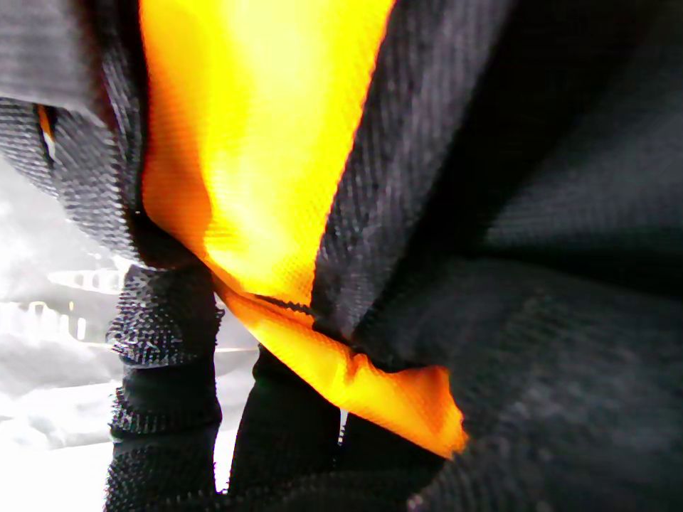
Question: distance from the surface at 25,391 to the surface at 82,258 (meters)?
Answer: About 0.215 m.

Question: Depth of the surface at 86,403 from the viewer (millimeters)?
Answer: Roughly 579 mm from the viewpoint.

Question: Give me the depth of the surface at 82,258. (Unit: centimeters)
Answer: 51.2 cm, roughly.

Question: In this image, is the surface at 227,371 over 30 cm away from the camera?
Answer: Yes

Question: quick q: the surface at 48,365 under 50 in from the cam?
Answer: Yes

